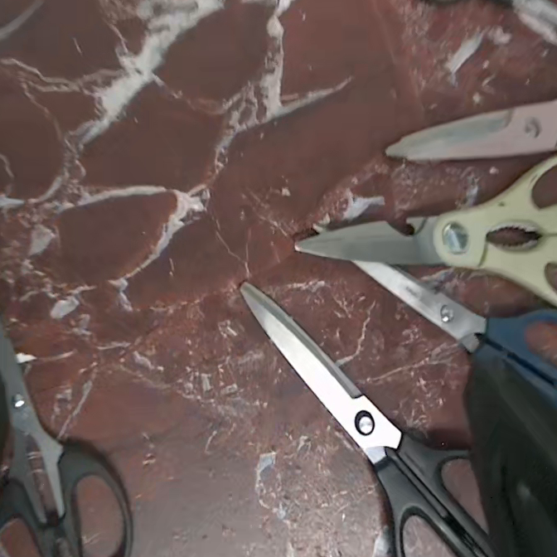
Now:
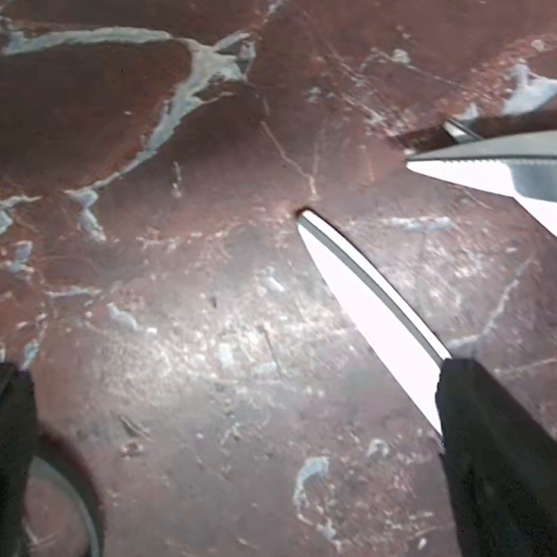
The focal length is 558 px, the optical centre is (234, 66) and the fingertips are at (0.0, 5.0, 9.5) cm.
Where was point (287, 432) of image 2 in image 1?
[246, 435]
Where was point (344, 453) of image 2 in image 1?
[284, 449]
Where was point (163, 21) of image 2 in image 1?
[162, 181]
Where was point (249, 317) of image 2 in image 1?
[217, 354]
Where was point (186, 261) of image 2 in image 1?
[178, 320]
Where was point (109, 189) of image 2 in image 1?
[134, 278]
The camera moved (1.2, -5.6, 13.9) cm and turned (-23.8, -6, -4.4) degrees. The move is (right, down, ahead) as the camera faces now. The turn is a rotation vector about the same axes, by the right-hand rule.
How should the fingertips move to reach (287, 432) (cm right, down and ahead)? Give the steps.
In image 1: (246, 435)
Lens distortion: small
Without the rotation = (246, 435) rotated by (23.8, 6, 4.4) degrees = (283, 164)
Parallax in y = 164 − 432 = -268 px
Pixels from centre = 164 − 66 = 98 px
Depth = (focal length × move down − pixels from centre × move ahead) ÷ parallax = (558 × (-5.6) − 98 × 13.9) ÷ (-268) = (-3124.8 − 1362.2) ÷ (-268) = -4487 ÷ (-268) = 16.7 cm
Right of the camera ≈ 1.6 cm
Down from the camera ≈ 10.3 cm
From the fingertips = (right, down, depth) − fingertips = (1.6, 10.3, 16.7) − (0.0, 5.0, 9.5) = (1.6, 5.3, 7.2) cm
Between the fingers? no
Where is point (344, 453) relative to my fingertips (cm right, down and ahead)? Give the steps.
In image 1: (284, 449)
Lens distortion: small
Without the rotation = (284, 449) rotated by (23.8, 6, 4.4) degrees = (314, 178)
Parallax in y = 178 − 453 = -275 px
Pixels from centre = 178 − 66 = 112 px
Depth = (focal length × move down − pixels from centre × move ahead) ÷ parallax = (558 × (-5.6) − 112 × 13.9) ÷ (-275) = (-3124.8 − 1556.8) ÷ (-275) = -4681.6 ÷ (-275) = 17.0 cm
Right of the camera ≈ 3.4 cm
Down from the camera ≈ 11.1 cm
From the fingertips = (right, down, depth) − fingertips = (3.4, 11.1, 17.0) − (0.0, 5.0, 9.5) = (3.4, 6.1, 7.5) cm
Between the fingers? no
